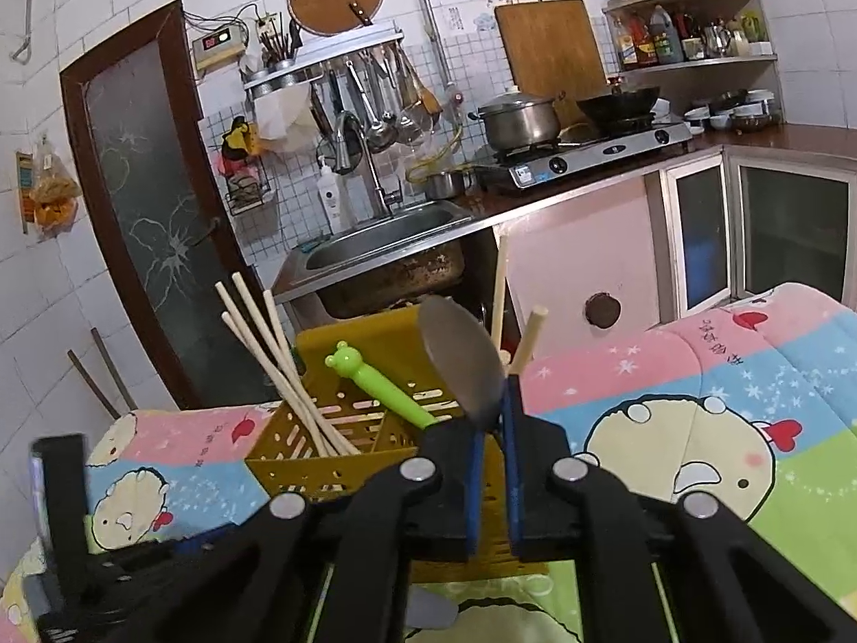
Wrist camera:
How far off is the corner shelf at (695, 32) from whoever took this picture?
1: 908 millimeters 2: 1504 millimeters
2
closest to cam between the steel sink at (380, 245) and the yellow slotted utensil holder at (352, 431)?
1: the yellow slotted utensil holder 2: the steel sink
1
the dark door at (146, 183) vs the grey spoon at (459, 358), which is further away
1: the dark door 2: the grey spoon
1
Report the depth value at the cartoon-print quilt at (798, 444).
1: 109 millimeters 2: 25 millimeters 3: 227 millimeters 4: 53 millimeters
3
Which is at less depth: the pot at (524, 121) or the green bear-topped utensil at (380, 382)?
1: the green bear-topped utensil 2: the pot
1
